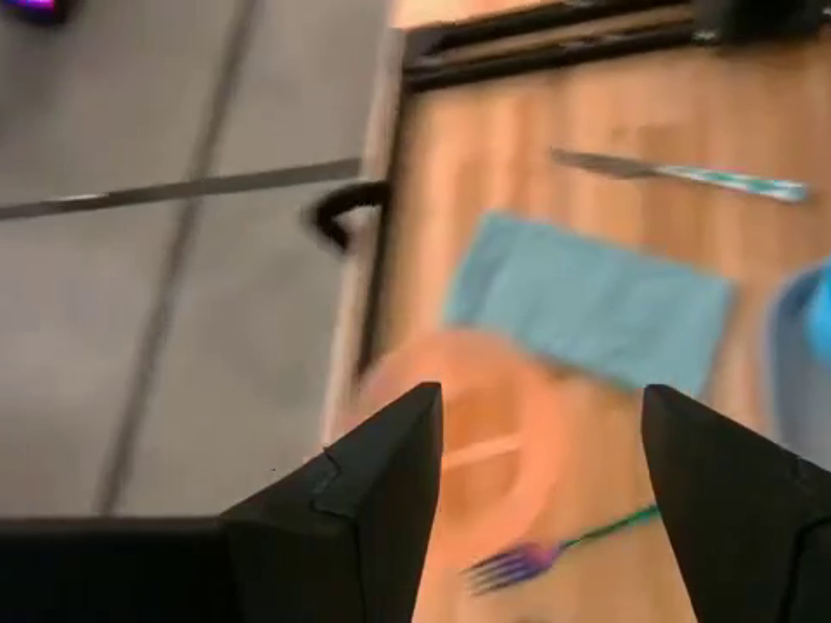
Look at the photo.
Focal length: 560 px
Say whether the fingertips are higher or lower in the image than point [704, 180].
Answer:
lower
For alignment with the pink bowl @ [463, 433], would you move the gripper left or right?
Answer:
left
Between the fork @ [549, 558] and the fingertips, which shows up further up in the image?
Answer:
the fingertips
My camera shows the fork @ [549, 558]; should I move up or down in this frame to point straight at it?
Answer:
down
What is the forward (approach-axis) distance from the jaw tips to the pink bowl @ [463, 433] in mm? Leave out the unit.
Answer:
320
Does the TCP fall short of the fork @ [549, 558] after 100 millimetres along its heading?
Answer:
yes
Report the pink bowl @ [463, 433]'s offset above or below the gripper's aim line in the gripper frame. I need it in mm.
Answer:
202 down
